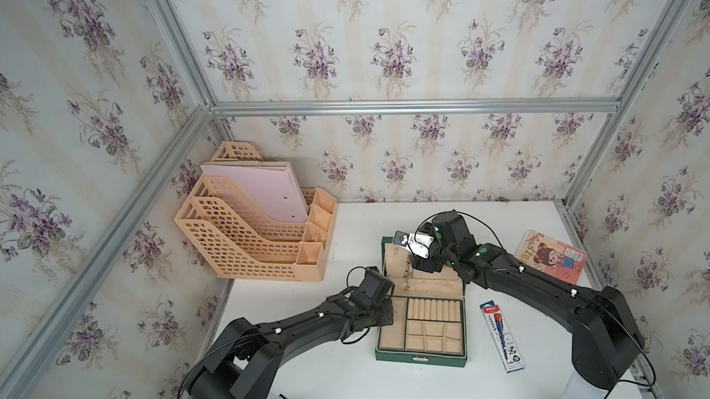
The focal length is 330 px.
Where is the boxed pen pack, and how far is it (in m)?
(512, 360), 0.848 m
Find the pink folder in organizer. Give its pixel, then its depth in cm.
(277, 196), 97.0 cm
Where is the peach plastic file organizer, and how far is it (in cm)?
(222, 224), 95.9 cm
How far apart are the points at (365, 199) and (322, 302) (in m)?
0.682
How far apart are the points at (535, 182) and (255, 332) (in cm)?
108.9
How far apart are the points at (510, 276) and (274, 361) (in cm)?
39.6
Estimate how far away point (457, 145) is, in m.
1.112
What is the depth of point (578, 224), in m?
1.236
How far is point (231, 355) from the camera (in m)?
0.484
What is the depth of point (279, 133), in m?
1.064
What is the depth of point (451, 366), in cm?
85.9
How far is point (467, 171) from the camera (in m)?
1.183
